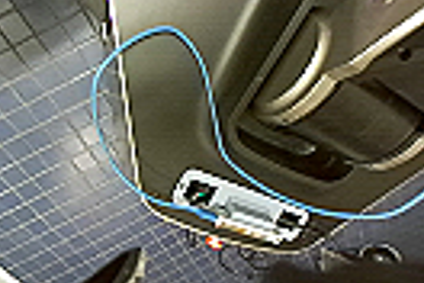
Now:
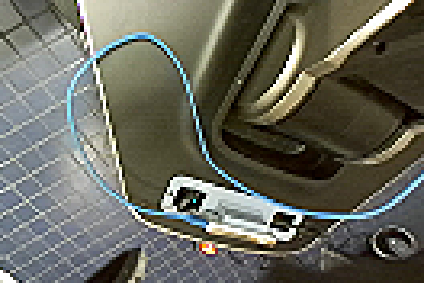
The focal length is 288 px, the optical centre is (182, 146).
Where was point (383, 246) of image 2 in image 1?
[371, 261]
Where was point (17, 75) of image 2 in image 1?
[24, 85]
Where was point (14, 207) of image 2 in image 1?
[14, 208]
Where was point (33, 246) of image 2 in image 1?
[30, 245]
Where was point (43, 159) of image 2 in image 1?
[44, 165]
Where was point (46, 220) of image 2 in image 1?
[44, 221]
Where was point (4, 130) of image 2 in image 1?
[8, 136]
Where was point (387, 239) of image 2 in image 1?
[374, 256]
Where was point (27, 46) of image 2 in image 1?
[35, 58]
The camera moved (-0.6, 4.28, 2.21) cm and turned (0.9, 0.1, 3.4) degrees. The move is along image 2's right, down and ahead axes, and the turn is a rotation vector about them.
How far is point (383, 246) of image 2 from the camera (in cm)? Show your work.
Same point in image 1: (371, 261)
Lens distortion: small
With the camera's turn undone = (371, 261) rotated by (-0.9, -0.1, -3.4) degrees = (378, 255)
Shift in y = 255 - 246 = 9 px, too small to triangulate
Depth by eye: about 101.6 cm
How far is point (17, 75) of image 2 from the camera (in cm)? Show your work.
Same point in image 1: (24, 85)
Lens distortion: small
With the camera's turn undone = (24, 85) rotated by (-0.9, -0.1, -3.4) degrees = (21, 99)
Shift in y = 99 - 75 = 24 px
Pixels from centre = 99 - 146 = -47 px
Depth = (focal length * move down - pixels from centre * move ahead) / shift = (288 * 4.28 - (-47) * 2.21) / 24 = (1232.64 - (-103.87)) / 24 = 1336.51 / 24 = 55.7 cm
